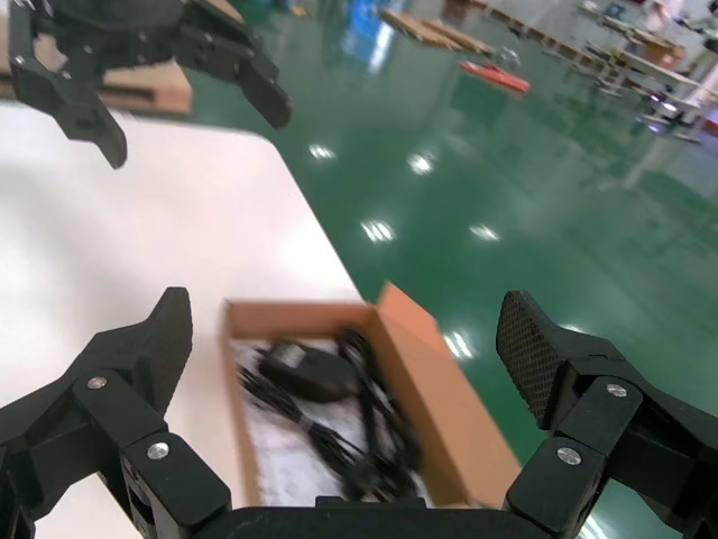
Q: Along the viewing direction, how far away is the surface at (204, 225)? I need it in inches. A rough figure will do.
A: 27 inches
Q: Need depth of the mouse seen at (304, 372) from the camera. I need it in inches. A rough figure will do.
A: 19 inches
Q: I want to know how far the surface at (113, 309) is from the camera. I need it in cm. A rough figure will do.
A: 53 centimeters
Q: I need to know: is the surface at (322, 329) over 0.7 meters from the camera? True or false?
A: false
